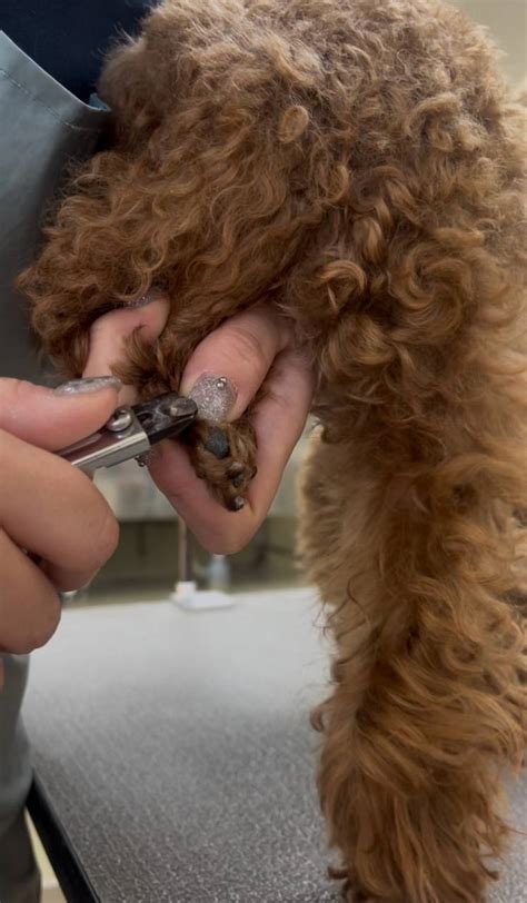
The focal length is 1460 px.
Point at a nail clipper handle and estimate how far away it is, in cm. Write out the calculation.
Pixel: (110, 443)
Edge pixels: (70, 463), (141, 427)
Apparent size = sqrt((141 - 70)^2 + (463 - 427)^2) = 80 px
Physical size ≈ 3.2 cm
Depth = focal length * physical size / apparent size = 1460 * 3.2 / 80 = 58.4 cm
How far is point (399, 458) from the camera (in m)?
0.67
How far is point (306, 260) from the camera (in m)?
0.65
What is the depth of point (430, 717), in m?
0.66
